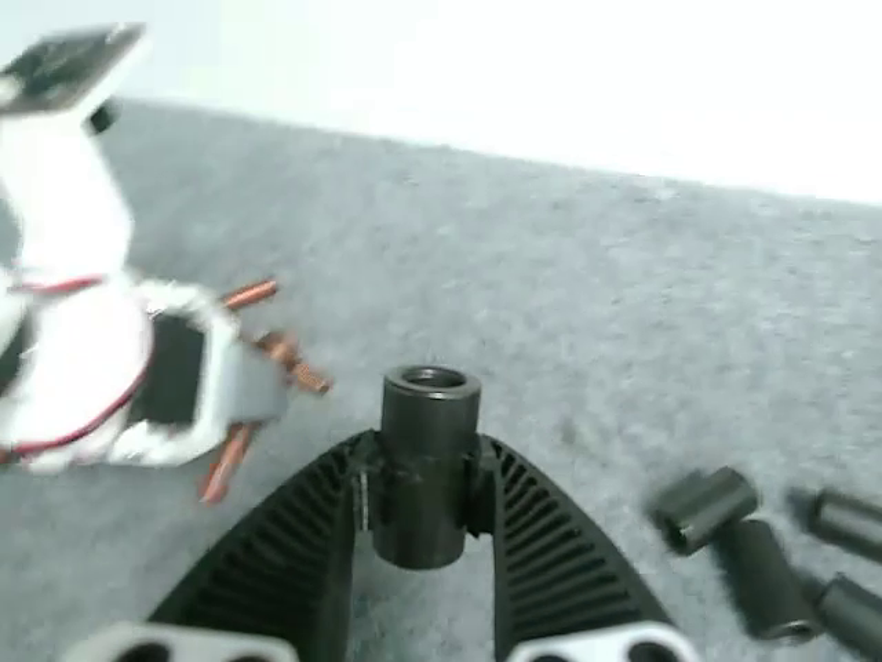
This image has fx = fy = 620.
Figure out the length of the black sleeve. 0.040 m
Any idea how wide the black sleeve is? 0.017 m
